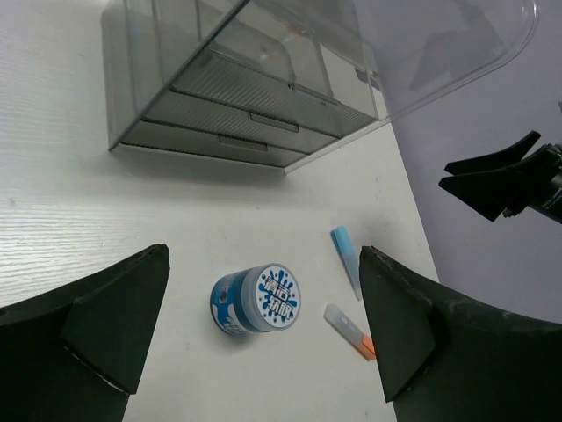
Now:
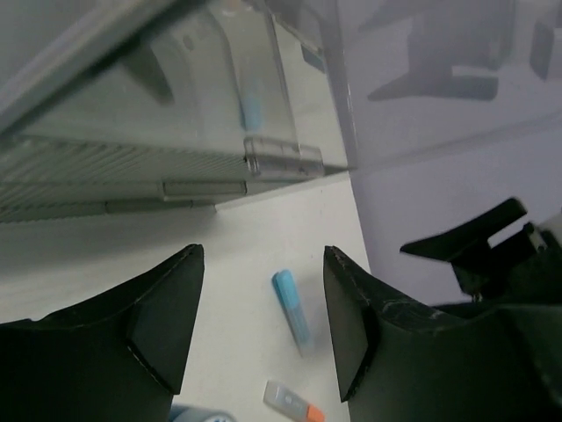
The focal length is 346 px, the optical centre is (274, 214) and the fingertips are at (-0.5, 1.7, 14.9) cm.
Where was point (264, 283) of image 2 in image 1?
[324, 234]
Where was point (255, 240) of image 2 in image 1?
[317, 198]
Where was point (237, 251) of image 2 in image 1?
[303, 206]
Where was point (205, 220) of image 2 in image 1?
[277, 178]
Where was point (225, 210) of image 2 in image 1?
[291, 172]
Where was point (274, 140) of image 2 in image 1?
[309, 90]
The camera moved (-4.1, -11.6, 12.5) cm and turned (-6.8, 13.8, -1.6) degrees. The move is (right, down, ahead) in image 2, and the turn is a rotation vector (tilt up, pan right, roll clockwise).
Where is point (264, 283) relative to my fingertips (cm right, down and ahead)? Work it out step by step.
Same point in image 1: (324, 234)
Lens distortion: small
Corrected for the turn = (324, 234) rotated by (6.8, -13.8, 1.6) degrees = (240, 193)
Shift in y = 193 - 283 = -90 px
Pixels from centre = 193 - 214 = -21 px
Depth = (focal length * move down - pixels from centre * move ahead) / shift = (346 * (-11.6) - (-21) * 12.5) / (-90) = (-4013.6 - (-262.5)) / (-90) = -3751.1 / (-90) = 41.7 cm
Right of the camera = (x - centre x) * depth / focal length = (264 - 274) * 41.7 / 346 = -1.2 cm
Down from the camera = (y - centre y) * depth / focal length = (283 - 214) * 41.7 / 346 = 8.3 cm
Offset = (right, down, depth) - fingertips = (-1.2, 8.3, 41.7) - (-0.5, 1.7, 14.9) = (-0.7, 6.6, 26.8) cm
Between the fingers? no
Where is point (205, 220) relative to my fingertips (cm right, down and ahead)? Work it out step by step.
Same point in image 1: (277, 178)
Lens distortion: small
Corrected for the turn = (277, 178) rotated by (6.8, -13.8, 1.6) degrees = (193, 133)
Shift in y = 133 - 220 = -87 px
Pixels from centre = 133 - 214 = -81 px
Depth = (focal length * move down - pixels from centre * move ahead) / shift = (346 * (-11.6) - (-81) * 12.5) / (-87) = (-4013.6 - (-1012.5)) / (-87) = -3001.1 / (-87) = 34.5 cm
Right of the camera = (x - centre x) * depth / focal length = (205 - 274) * 34.5 / 346 = -6.9 cm
Down from the camera = (y - centre y) * depth / focal length = (220 - 214) * 34.5 / 346 = 0.6 cm
Offset = (right, down, depth) - fingertips = (-6.9, 0.6, 34.5) - (-0.5, 1.7, 14.9) = (-6.4, -1.1, 19.6) cm
Between the fingers? no
